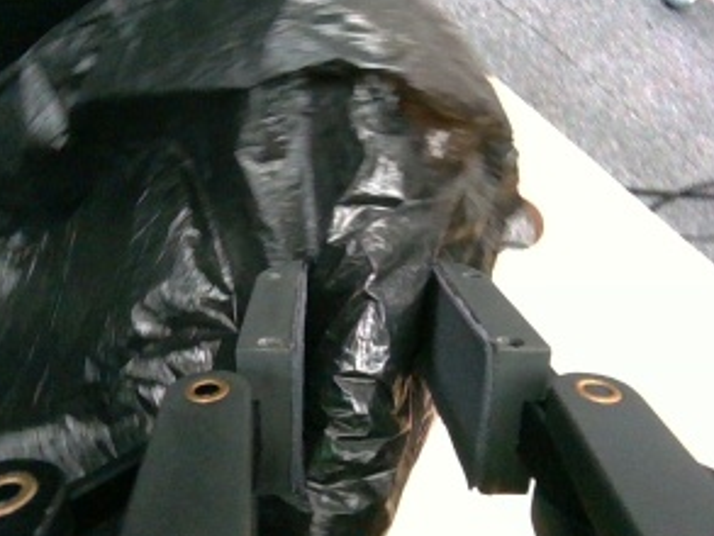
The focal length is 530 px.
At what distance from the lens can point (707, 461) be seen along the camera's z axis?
37.0 cm

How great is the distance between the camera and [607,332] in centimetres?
38.6

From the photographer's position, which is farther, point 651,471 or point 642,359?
point 642,359

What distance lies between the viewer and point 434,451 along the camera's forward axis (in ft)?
1.135

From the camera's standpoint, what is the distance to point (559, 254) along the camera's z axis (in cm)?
39.8

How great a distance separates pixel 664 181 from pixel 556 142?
922 mm

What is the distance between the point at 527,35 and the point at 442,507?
1.180 meters

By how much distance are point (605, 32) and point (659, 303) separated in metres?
1.108

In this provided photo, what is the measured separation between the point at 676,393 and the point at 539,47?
1.055 meters

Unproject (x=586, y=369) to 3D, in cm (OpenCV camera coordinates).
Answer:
(15.7, 7.0, 37.5)

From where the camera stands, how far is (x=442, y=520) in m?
0.335

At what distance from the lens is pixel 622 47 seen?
1.272 meters

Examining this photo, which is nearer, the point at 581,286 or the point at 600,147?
the point at 581,286

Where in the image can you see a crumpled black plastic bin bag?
[208,227]

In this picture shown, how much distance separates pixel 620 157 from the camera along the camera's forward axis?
1189mm

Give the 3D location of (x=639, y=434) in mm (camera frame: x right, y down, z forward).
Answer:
(33, 20, 64)

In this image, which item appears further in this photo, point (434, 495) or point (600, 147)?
point (600, 147)

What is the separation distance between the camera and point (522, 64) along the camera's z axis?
1.215m
